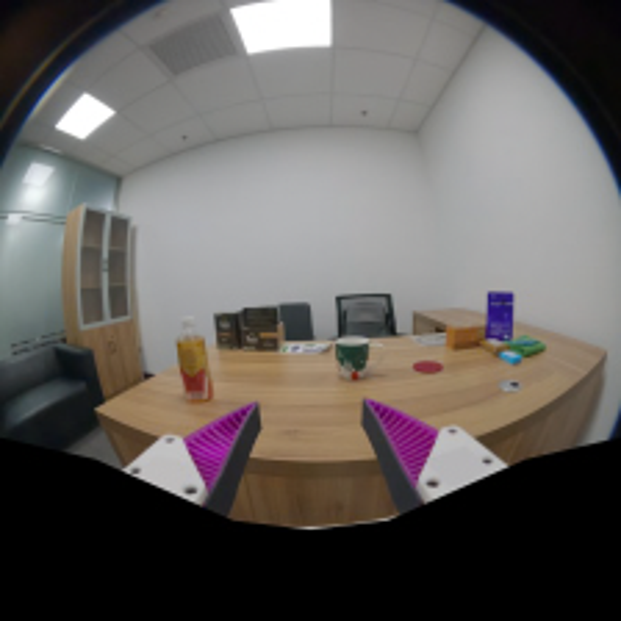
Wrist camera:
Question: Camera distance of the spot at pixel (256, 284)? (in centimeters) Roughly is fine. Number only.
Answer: 206

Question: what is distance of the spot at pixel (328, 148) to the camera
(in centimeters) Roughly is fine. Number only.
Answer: 191

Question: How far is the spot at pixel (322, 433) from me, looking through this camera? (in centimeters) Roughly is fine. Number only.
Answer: 35

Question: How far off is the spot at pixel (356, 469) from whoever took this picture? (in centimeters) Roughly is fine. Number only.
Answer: 28

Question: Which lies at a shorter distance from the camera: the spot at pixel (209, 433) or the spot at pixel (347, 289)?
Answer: spot at pixel (209, 433)

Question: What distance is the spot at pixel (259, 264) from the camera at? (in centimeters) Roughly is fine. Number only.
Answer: 204

